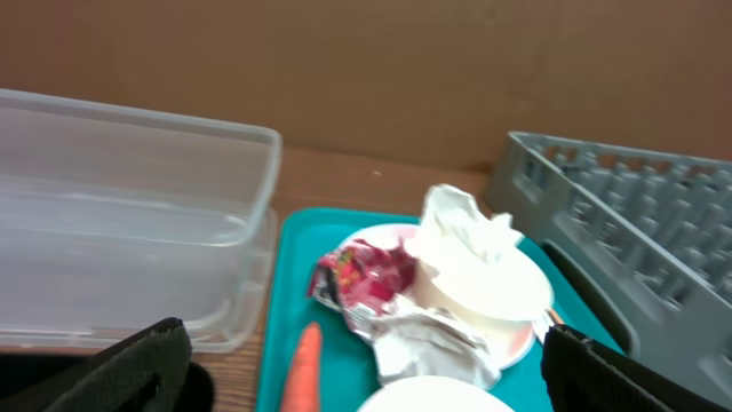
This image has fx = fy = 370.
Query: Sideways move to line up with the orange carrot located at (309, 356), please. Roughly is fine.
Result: Probably 4cm to the left.
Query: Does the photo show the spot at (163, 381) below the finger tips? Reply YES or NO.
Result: YES.
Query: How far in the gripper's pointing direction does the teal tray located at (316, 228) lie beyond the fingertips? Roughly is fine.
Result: Something like 29cm.
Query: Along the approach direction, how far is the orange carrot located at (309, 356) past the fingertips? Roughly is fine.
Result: It's 11cm.
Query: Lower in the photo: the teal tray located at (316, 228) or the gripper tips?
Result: The gripper tips are lower in the photo.
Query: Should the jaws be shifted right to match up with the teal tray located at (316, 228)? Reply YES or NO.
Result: NO
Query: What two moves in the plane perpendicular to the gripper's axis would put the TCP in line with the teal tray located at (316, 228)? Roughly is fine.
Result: It's 6cm to the left and 13cm down.
